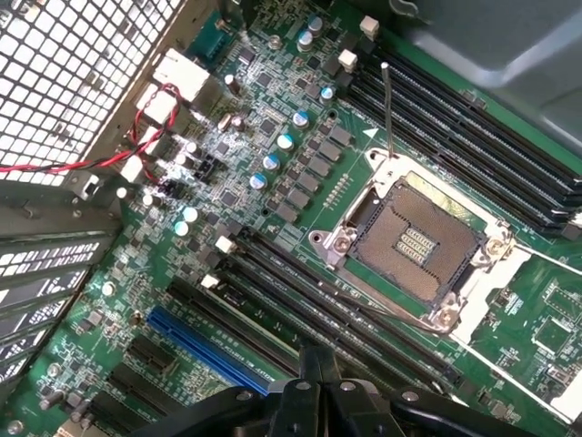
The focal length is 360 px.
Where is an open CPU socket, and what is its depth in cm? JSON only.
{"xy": [413, 246], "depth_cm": 20.3}
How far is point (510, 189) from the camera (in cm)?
19.6
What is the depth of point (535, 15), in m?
0.142
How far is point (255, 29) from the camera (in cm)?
20.5
